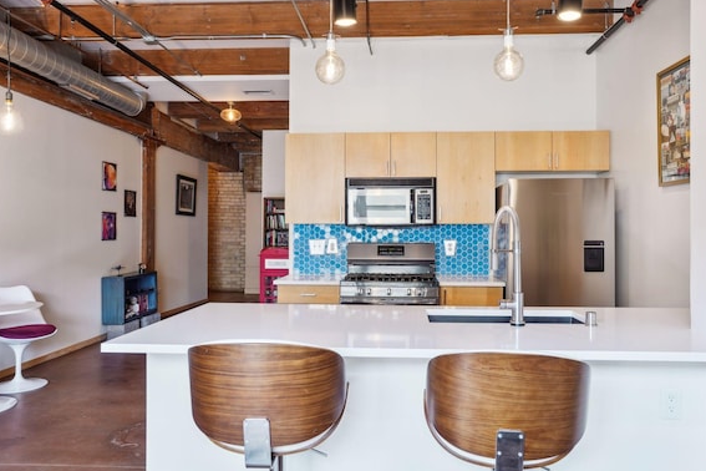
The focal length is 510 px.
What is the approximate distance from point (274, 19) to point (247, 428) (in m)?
3.67

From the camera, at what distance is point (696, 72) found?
2.02 meters

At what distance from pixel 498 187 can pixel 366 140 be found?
118 centimetres

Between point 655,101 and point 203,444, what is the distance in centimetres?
337

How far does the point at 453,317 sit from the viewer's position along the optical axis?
8.31 ft

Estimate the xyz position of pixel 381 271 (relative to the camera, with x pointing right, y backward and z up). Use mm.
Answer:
(260, -4579, -319)

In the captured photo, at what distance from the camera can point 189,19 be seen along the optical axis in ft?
14.2

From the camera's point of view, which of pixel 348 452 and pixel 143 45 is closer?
pixel 348 452

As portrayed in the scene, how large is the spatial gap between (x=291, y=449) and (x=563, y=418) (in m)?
0.82

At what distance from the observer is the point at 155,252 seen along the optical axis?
735 centimetres

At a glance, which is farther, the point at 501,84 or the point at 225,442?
the point at 501,84

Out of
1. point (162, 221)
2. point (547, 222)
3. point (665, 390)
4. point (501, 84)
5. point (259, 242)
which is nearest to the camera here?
point (665, 390)

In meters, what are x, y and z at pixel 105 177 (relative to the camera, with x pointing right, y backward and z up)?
(-2.91, -6.07, 0.68)

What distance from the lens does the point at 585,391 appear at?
1.48 m

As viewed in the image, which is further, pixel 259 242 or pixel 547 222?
pixel 259 242

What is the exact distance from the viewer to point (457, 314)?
8.33ft

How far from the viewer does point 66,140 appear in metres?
5.37

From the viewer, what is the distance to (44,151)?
5046mm

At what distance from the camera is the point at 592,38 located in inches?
174

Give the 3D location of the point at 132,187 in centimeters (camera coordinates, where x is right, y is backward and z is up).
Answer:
(-287, -673, 63)

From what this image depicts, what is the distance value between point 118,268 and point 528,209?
16.3 feet

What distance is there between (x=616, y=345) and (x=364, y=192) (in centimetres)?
276

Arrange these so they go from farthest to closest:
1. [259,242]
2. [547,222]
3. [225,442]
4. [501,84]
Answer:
[259,242] > [501,84] > [547,222] > [225,442]
